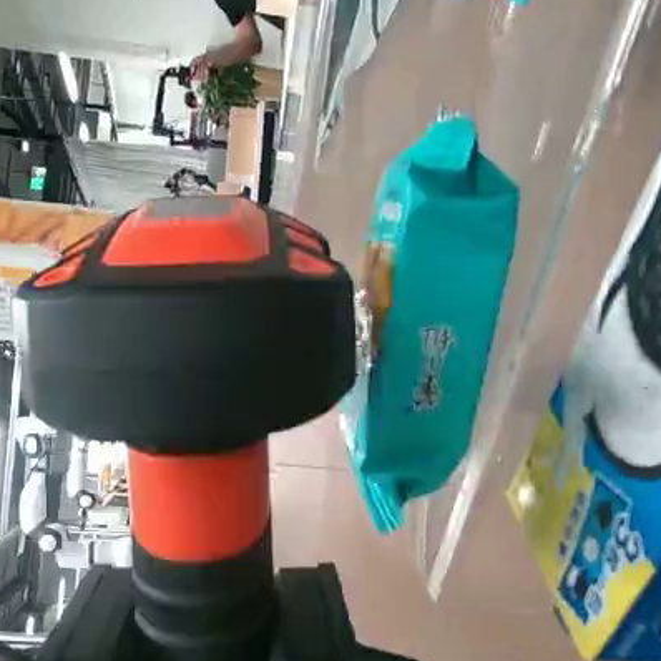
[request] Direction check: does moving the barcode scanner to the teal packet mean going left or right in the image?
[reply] Right.
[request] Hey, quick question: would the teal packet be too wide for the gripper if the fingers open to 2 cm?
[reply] Yes.
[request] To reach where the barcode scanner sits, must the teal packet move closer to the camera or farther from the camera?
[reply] Closer.
